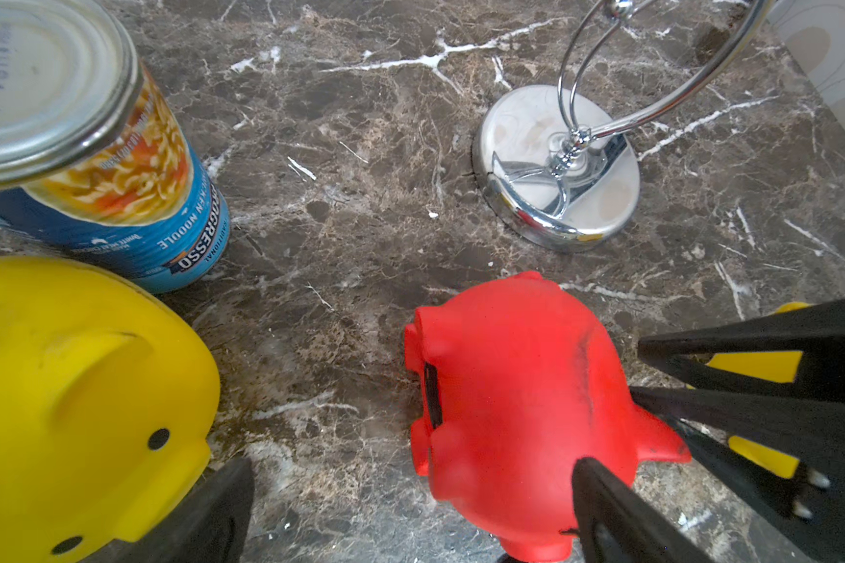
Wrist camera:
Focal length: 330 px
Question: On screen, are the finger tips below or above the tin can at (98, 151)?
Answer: below

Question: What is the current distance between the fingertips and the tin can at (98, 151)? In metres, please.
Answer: 0.148 metres

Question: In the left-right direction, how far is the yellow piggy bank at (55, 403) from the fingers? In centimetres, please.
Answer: 10.3 centimetres left

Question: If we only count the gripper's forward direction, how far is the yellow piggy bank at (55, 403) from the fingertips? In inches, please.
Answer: 0.4 inches

